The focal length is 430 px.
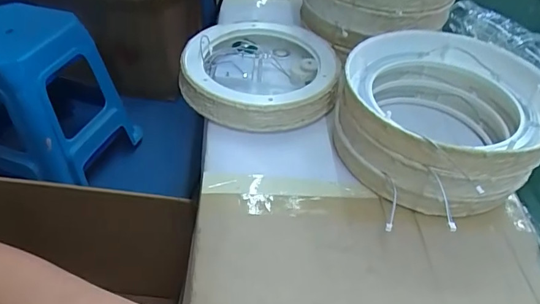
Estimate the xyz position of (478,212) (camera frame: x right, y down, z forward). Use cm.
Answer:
(21.2, 6.2, 44.9)

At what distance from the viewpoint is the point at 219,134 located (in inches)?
20.72

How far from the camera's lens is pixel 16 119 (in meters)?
1.207

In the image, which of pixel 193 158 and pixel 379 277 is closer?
pixel 379 277

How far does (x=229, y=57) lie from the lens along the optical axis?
1.902 ft

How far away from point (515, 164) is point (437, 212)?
86 mm

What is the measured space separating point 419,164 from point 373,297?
0.411 ft

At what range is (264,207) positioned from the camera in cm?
44.1

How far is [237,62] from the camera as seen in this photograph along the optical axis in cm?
58.0

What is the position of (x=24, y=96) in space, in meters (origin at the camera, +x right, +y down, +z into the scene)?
(-0.671, -0.152, 1.145)

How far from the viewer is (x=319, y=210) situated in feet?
1.453

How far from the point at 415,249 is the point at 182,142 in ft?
4.203

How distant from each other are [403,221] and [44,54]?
3.521ft

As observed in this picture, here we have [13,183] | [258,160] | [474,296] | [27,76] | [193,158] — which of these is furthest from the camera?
[193,158]

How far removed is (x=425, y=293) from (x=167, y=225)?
60.4 centimetres

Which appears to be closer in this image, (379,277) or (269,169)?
(379,277)

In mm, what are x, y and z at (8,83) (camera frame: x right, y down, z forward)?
(-697, -181, 1112)

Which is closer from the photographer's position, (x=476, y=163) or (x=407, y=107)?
(x=476, y=163)

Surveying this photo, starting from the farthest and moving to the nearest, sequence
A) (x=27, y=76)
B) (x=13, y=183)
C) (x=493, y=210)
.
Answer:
1. (x=27, y=76)
2. (x=13, y=183)
3. (x=493, y=210)

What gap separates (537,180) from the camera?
56.4cm

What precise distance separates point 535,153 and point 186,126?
4.390 feet

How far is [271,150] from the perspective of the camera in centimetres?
52.7

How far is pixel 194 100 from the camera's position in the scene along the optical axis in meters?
0.529
